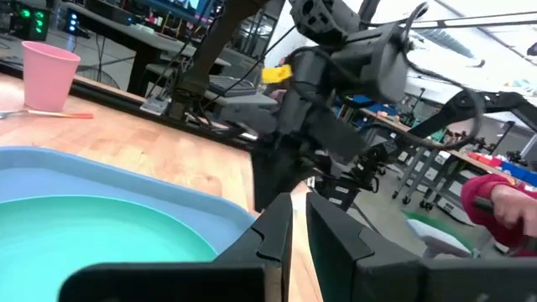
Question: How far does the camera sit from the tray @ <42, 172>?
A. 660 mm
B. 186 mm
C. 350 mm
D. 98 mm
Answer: C

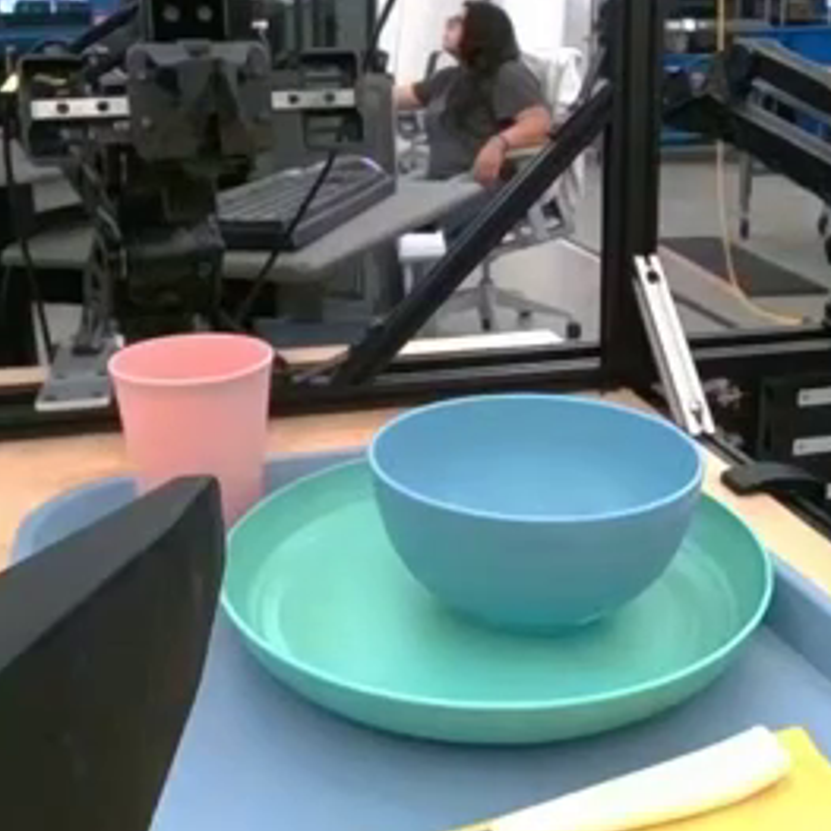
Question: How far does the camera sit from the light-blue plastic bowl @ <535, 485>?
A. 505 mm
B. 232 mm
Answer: A

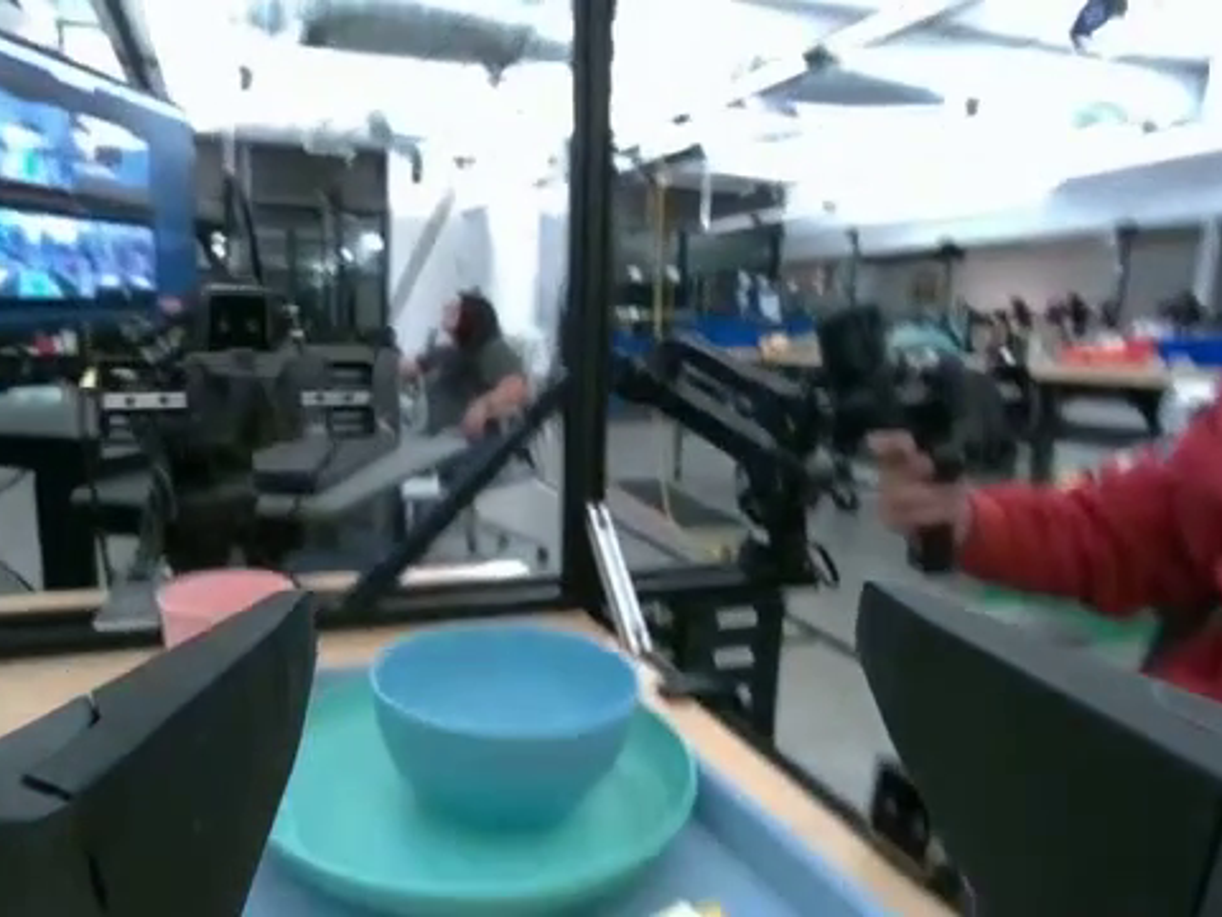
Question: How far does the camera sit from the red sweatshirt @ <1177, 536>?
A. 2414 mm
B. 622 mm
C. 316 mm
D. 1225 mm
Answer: B

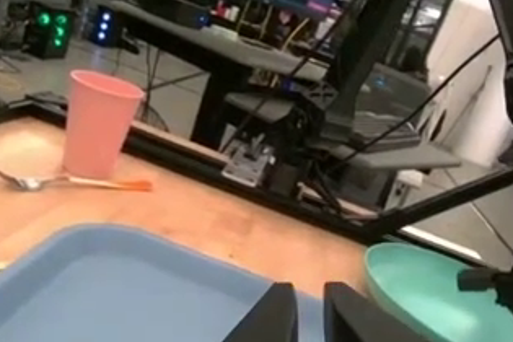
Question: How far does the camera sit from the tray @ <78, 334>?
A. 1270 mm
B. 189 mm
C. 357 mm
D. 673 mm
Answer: C

